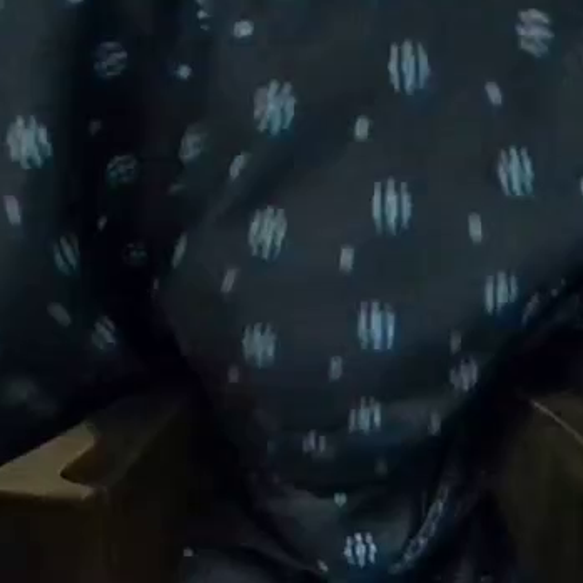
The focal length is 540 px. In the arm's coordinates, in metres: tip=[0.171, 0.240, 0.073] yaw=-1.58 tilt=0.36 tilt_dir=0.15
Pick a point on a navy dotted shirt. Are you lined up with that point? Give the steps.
Navy dotted shirt: pixel (378, 268)
Spot straight below the gripper: (347, 381)
Error right in the picture ≈ 0.003 m
Error up in the picture ≈ 0.021 m
Picture right, in the arm's axes = (cos(yaw), sin(yaw)) = (cos(-1.58), sin(-1.58)) = (-0.009, -1.000)
Picture up, in the arm's axes = (-sin(yaw), cos(yaw)) = (1.000, -0.009)
Move = error right · picture right + error up · picture up = 0.003 · (-0.009, -1.000) + 0.021 · (1.000, -0.009) = (0.021, -0.003) m
Goal = tip + move = (0.171, 0.240) + (0.021, -0.003) = (0.192, 0.237) m
Distance to move = √(0.021² + (-0.003)²) = 0.021 m
Lined up (within 0.02 m)? 0.021 ≥ 0.02, so no
